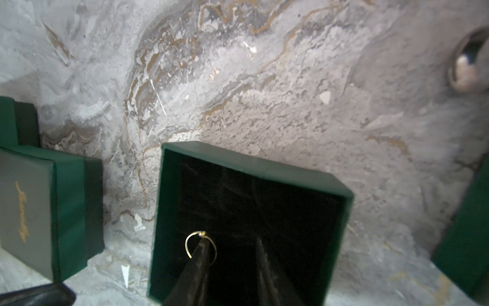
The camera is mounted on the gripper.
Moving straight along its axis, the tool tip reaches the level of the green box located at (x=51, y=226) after 22 millimeters.
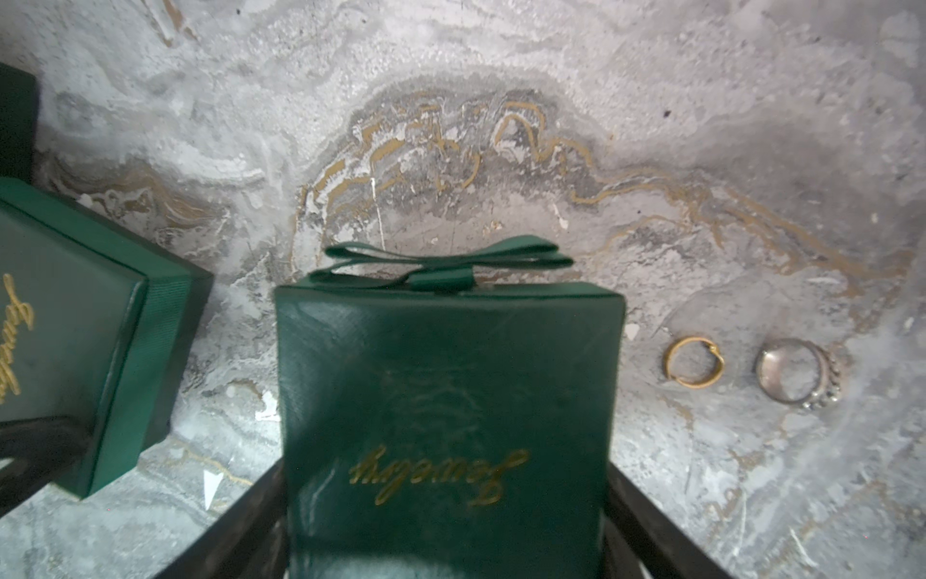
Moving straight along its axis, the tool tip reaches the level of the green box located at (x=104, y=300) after 32 millimeters.
